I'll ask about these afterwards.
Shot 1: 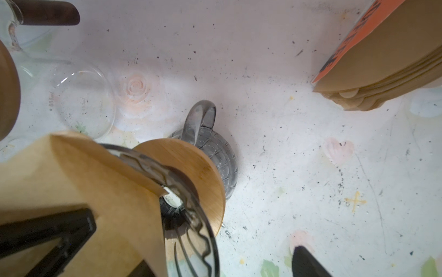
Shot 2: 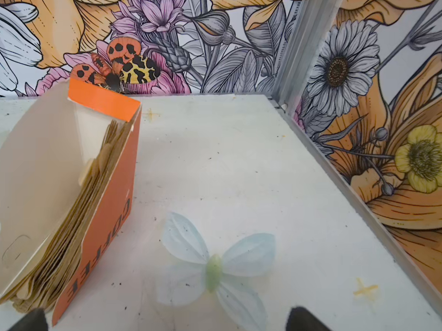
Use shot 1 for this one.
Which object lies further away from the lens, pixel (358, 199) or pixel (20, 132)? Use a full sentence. Given pixel (358, 199) and pixel (20, 132), the farther one from the lens is pixel (20, 132).
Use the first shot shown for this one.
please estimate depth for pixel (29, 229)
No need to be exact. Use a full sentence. The range from the camera to pixel (29, 229) is 0.08 metres.
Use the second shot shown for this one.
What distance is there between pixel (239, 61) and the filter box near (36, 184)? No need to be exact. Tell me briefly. Straight-line distance, pixel (239, 61) to the filter box near (36, 184): 0.39 metres.
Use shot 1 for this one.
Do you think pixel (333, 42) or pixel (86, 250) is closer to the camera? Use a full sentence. Between pixel (333, 42) and pixel (86, 250), the one that comes first in depth is pixel (86, 250).
